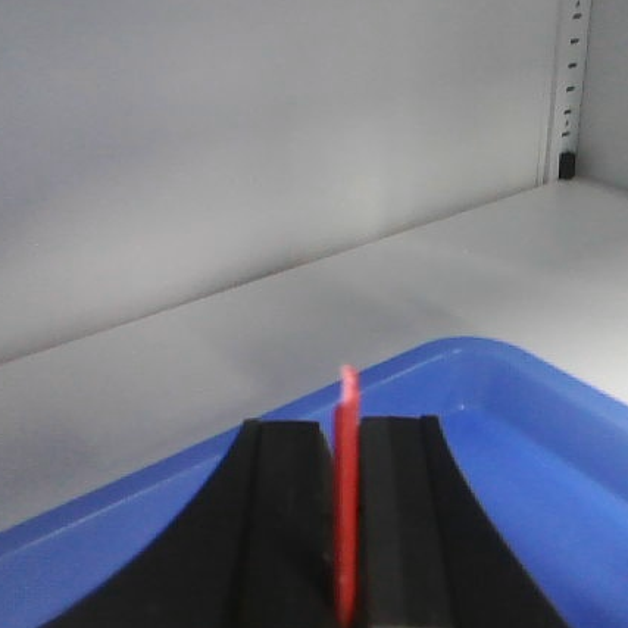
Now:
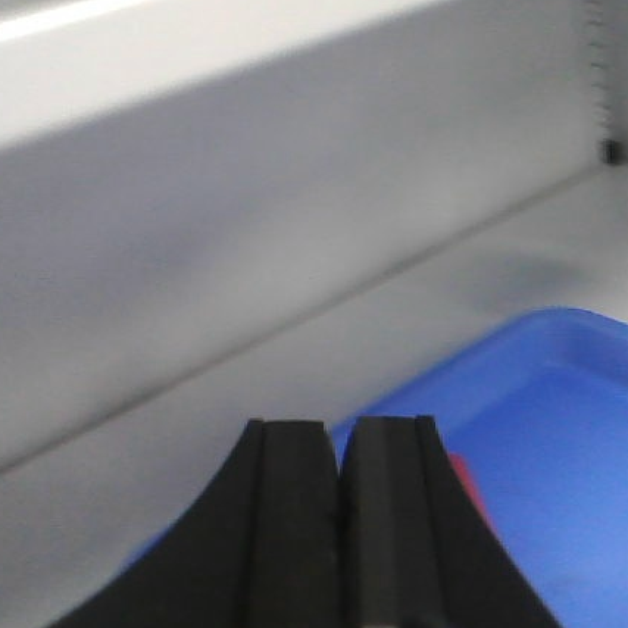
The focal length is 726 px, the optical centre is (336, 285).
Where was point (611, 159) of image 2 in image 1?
[567, 174]
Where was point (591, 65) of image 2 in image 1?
[563, 63]
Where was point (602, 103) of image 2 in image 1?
[566, 109]
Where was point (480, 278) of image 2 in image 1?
[396, 285]
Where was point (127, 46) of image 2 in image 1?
out of view
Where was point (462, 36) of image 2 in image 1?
out of view
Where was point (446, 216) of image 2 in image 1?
[371, 206]
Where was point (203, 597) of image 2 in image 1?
on the gripper
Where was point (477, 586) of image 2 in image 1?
on the gripper
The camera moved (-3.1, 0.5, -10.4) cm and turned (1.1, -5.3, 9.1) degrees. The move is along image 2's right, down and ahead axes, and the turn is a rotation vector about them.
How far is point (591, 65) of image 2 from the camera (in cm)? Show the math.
Same point in image 1: (563, 63)
Lens distortion: small
Without the rotation = (563, 63) rotated by (-1.1, 5.3, -9.1) degrees = (599, 32)
Shift in y = 32 - 65 = -33 px
Pixels from centre = 32 - 285 = -253 px
Depth = (focal length · move down - pixels from centre · move ahead) / shift = (726 · 0.5 - (-253) · (-10.4)) / (-33) = (363 - 2631.2) / (-33) = -2268.2 / (-33) = 68.7 cm
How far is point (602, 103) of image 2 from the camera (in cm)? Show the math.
Same point in image 1: (566, 109)
Lens distortion: small
Without the rotation = (566, 109) rotated by (-1.1, 5.3, -9.1) degrees = (610, 78)
Shift in y = 78 - 103 = -25 px
Pixels from centre = 78 - 285 = -207 px
Depth = (focal length · move down - pixels from centre · move ahead) / shift = (726 · 0.5 - (-207) · (-10.4)) / (-25) = (363 - 2152.8) / (-25) = -1789.8 / (-25) = 71.6 cm
